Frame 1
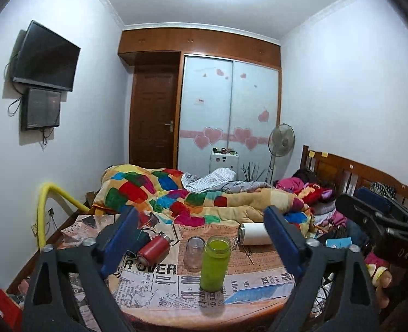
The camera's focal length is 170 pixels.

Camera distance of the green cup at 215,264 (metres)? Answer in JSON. {"value_m": 0.32}
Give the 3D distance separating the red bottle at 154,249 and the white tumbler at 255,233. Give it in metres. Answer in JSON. {"value_m": 0.34}
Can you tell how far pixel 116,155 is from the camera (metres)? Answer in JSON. {"value_m": 2.55}
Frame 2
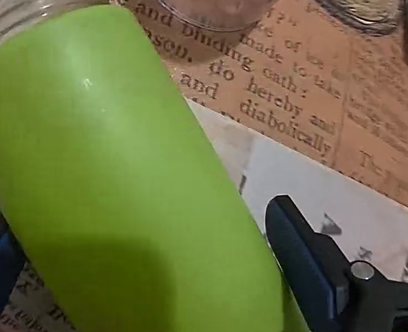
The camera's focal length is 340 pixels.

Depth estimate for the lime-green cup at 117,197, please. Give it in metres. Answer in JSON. {"value_m": 0.07}
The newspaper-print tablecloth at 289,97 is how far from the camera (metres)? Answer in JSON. {"value_m": 0.16}
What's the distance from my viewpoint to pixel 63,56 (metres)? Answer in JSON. {"value_m": 0.07}
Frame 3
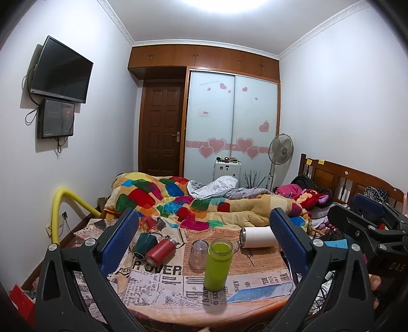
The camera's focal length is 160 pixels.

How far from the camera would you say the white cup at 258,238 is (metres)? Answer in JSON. {"value_m": 0.51}
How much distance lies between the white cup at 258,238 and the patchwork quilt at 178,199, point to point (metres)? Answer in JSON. {"value_m": 0.72}
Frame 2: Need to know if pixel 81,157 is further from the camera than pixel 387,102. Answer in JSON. {"value": false}
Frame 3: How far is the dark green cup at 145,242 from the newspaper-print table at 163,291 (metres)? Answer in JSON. {"value_m": 0.18}
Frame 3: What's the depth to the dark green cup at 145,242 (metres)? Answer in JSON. {"value_m": 0.46}
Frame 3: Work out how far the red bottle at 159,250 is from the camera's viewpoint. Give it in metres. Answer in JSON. {"value_m": 0.44}
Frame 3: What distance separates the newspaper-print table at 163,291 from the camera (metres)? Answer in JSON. {"value_m": 0.33}
